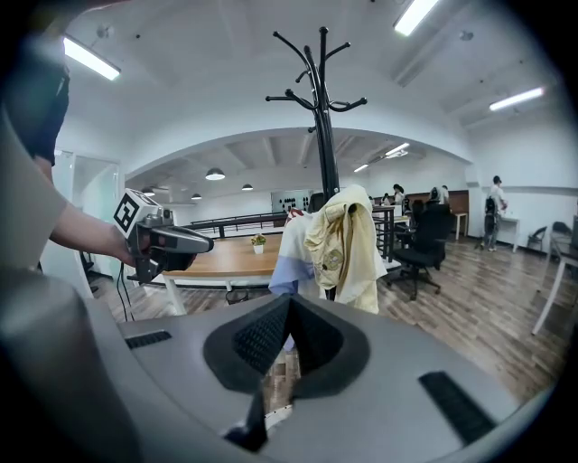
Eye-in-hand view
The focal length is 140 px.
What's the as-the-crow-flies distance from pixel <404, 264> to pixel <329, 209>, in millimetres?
2445
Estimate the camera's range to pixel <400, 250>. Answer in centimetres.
148.3
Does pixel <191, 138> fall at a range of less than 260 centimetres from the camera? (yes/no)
Yes.
